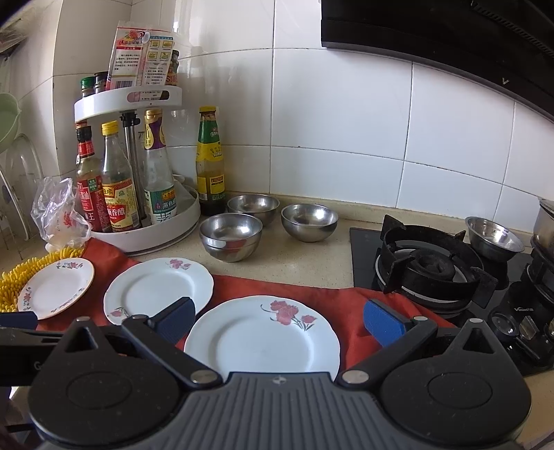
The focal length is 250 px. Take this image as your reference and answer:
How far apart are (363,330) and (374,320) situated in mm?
186

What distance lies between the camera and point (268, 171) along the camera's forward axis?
0.636 meters

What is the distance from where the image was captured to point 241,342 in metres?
0.291

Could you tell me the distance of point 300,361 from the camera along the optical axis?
26.8 cm

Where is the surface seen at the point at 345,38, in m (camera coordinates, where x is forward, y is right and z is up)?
(0.396, 0.136, 0.411)

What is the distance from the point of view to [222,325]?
1.009 ft

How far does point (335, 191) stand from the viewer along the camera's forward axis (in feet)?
2.060

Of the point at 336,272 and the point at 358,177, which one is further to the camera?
the point at 358,177

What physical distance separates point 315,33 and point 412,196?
0.466 m

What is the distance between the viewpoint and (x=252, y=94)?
54.9 cm

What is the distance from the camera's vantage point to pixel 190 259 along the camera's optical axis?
0.463m

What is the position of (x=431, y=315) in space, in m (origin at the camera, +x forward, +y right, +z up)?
(0.303, 0.212, -0.105)

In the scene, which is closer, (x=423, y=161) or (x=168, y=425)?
(x=168, y=425)

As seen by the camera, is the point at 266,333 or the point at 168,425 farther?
the point at 266,333

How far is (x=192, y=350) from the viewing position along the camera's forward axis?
0.867 ft

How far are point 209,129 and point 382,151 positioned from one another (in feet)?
1.336

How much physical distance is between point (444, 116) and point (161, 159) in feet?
2.079

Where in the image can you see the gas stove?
(433, 273)
